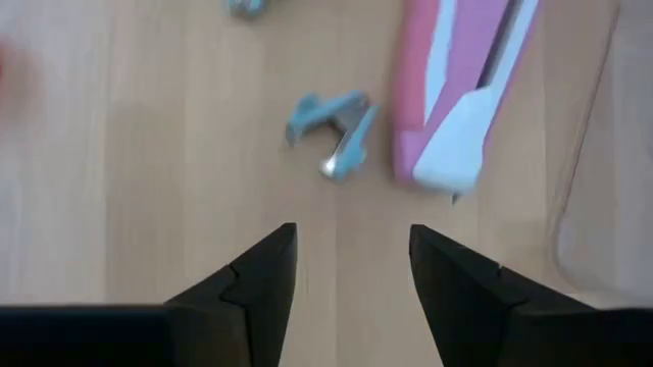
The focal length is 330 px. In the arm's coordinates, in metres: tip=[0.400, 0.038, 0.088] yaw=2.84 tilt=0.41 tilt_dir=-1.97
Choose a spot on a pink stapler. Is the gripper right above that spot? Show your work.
Pink stapler: at (465, 35)
Spot straight below the gripper: (335, 219)
Offset right in the picture ≈ 0.069 m
Offset up in the picture ≈ 0.103 m
Picture right, in the arm's axes = (cos(yaw), sin(yaw)) = (cos(2.84), sin(2.84)) = (-0.955, 0.297)
Picture up, in the arm's axes = (-sin(yaw), cos(yaw)) = (-0.297, -0.955)
Move = offset right × picture right + offset up × picture up = 0.069 × (-0.955, 0.297) + 0.103 × (-0.297, -0.955) = (-0.096, -0.078) m
Target = tip + move = (0.400, 0.038) + (-0.096, -0.078) = (0.304, -0.040) m
Length of the move = √((-0.096)² + (-0.078)²) = 0.124 m
Lined up (within 0.02 m)? 0.124 ≥ 0.02, so no
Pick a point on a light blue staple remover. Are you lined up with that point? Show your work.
Light blue staple remover: at (348, 113)
Spot straight below the gripper: (335, 219)
Offset right in the picture ≈ 0.006 m
Offset up in the picture ≈ 0.064 m
Picture right, in the arm's axes = (cos(yaw), sin(yaw)) = (cos(2.84), sin(2.84)) = (-0.955, 0.297)
Picture up, in the arm's axes = (-sin(yaw), cos(yaw)) = (-0.297, -0.955)
Move = offset right × picture right + offset up × picture up = 0.006 × (-0.955, 0.297) + 0.064 × (-0.297, -0.955) = (-0.025, -0.059) m
Target = tip + move = (0.400, 0.038) + (-0.025, -0.059) = (0.375, -0.021) m
Length of the move = √((-0.025)² + (-0.059)²) = 0.064 m
Lined up (within 0.02 m)? 0.064 ≥ 0.02, so no
